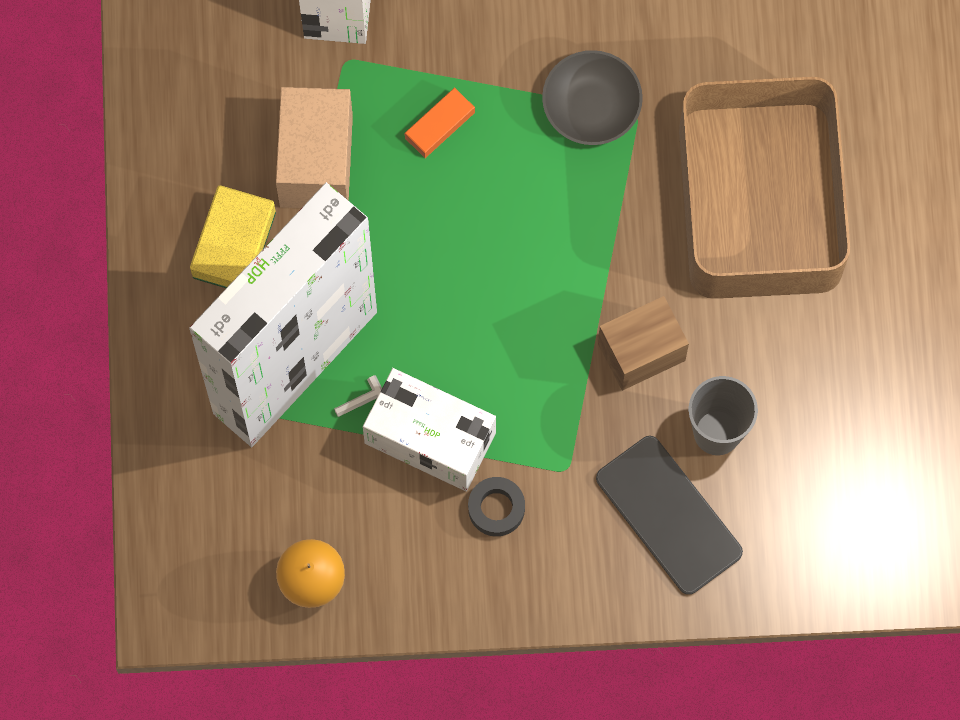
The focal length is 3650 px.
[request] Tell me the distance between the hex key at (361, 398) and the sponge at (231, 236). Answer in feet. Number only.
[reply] 0.7
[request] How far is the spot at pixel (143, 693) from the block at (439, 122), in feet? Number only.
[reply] 2.8
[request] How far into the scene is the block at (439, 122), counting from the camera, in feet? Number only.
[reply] 12.2
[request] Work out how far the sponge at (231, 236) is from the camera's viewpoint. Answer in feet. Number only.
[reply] 12.1
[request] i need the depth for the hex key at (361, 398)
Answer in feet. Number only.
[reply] 12.0
